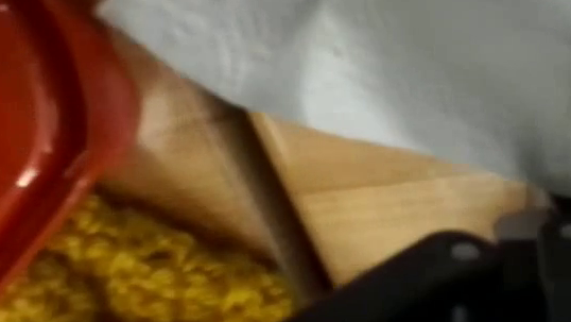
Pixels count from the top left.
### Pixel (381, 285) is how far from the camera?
11.2 cm, roughly.

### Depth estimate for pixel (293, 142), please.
Roughly 18.2 cm.

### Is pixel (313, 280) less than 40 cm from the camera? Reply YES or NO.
YES

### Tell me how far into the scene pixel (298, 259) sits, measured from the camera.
Roughly 21.1 cm from the viewpoint.

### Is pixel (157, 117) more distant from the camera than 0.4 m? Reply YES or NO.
NO

